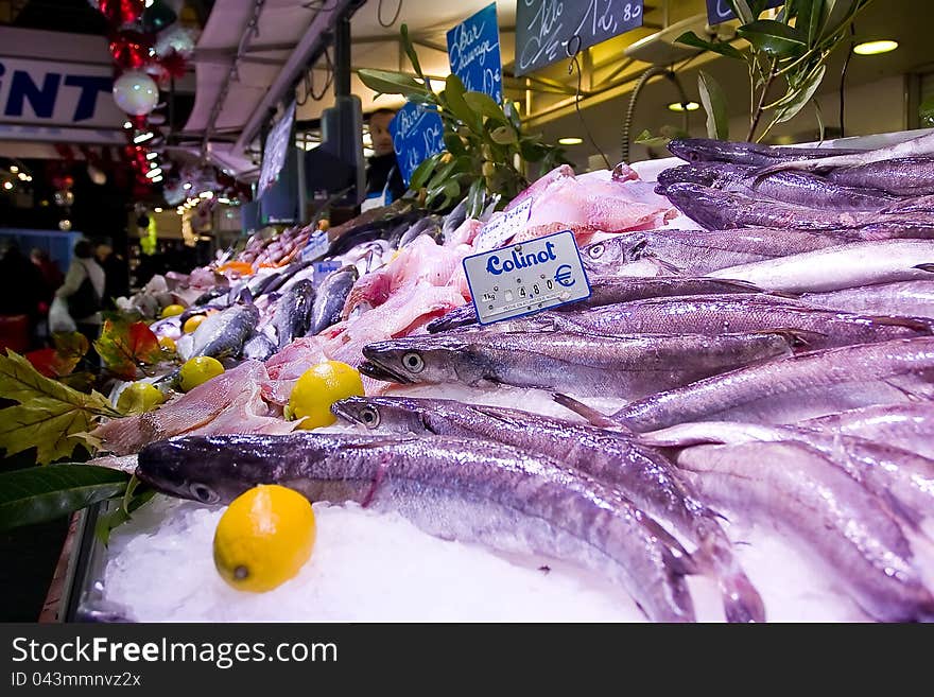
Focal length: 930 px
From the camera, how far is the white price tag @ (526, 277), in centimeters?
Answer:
90.4 centimeters
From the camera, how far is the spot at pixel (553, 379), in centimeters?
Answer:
81.5 centimeters
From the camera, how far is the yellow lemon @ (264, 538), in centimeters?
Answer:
57.9 centimeters
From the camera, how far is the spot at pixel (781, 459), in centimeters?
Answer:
59.9 centimeters
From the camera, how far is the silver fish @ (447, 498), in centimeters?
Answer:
63.6 centimeters
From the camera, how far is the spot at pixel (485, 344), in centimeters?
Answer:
83.8 centimeters
